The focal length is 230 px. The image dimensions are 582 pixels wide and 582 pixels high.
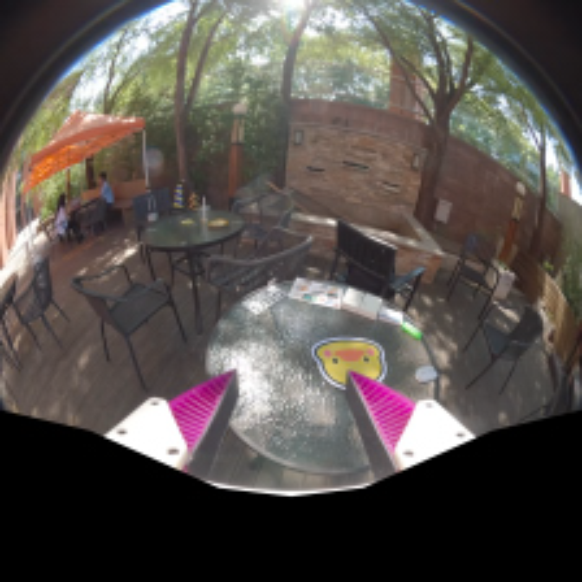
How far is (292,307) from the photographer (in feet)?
2.790

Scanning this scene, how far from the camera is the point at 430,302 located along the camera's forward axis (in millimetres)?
2231

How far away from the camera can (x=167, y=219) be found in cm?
160.0

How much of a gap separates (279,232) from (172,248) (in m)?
0.779

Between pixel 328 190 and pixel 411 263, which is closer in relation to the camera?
pixel 411 263

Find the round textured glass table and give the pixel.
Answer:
[261, 339]

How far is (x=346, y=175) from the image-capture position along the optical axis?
3759 mm

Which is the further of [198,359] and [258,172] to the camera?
[258,172]

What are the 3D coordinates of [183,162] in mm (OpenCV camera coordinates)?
(-2084, -2465, 3502)

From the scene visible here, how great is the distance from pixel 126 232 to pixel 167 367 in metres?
3.132

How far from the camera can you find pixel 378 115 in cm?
298.7

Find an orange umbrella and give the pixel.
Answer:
(79, 144)

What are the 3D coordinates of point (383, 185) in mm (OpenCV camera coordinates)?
(1710, -1945, 3669)

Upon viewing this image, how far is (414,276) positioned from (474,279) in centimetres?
141.9

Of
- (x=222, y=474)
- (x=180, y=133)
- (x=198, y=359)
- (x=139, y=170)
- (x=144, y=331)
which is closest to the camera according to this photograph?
(x=222, y=474)

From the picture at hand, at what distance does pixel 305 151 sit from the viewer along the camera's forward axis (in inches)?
145.60

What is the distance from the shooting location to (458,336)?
1.809 metres

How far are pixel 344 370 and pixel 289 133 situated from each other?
4.267m

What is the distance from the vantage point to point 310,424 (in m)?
0.488

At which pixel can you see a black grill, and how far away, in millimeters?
(370, 253), 1296 millimeters
